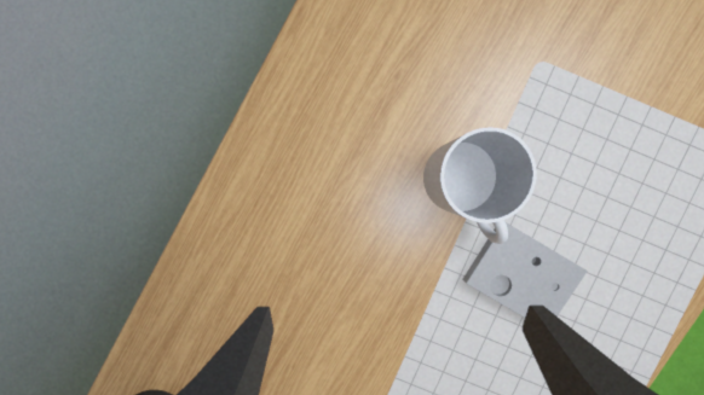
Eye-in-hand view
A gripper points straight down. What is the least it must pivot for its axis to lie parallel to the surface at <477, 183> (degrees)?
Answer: 90
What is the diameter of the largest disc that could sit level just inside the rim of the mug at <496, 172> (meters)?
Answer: 0.076
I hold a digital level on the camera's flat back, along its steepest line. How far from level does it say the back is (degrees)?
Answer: 3
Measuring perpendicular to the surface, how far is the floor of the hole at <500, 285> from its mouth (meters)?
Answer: 0.007
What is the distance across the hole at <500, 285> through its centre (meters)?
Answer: 0.024
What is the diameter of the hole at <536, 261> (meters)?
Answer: 0.010
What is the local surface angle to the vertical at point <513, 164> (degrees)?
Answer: 0
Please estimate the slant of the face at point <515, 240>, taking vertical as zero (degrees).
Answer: 90
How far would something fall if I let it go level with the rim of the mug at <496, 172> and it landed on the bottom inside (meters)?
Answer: 0.079
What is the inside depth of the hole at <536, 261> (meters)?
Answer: 0.011
